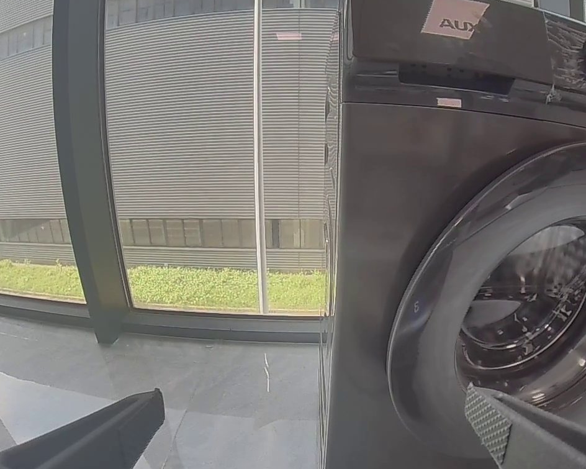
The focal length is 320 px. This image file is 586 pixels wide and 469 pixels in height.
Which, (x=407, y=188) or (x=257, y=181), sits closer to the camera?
(x=407, y=188)

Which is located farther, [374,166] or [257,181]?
[257,181]

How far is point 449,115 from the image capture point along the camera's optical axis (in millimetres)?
275

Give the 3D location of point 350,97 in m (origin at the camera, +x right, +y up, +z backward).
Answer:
(0.052, 0.126, -0.279)

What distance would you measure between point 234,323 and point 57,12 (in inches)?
44.36

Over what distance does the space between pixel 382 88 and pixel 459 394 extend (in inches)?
14.37

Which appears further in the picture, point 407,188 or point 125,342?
point 125,342

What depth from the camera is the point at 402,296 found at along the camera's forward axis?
340mm

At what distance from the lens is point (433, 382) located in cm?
33.4

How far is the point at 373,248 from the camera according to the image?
1.066ft

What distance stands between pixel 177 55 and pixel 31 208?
31.78 inches

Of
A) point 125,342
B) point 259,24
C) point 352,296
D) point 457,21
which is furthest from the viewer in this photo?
point 125,342

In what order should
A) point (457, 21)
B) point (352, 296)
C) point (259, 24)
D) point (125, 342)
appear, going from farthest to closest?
point (125, 342), point (259, 24), point (352, 296), point (457, 21)

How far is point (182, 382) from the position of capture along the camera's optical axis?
870 millimetres

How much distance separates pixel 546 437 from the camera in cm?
5.5

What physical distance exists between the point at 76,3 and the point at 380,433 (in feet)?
4.093

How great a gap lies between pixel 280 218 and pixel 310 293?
0.904ft

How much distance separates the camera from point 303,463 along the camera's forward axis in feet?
2.050

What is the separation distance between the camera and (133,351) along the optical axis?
992mm

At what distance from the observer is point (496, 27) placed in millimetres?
243

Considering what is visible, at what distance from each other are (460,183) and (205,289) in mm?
962

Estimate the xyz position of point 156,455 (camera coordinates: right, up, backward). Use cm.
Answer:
(-32.0, -51.0, -63.0)

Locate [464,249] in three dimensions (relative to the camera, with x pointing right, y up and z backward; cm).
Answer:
(16.7, -1.5, -29.0)
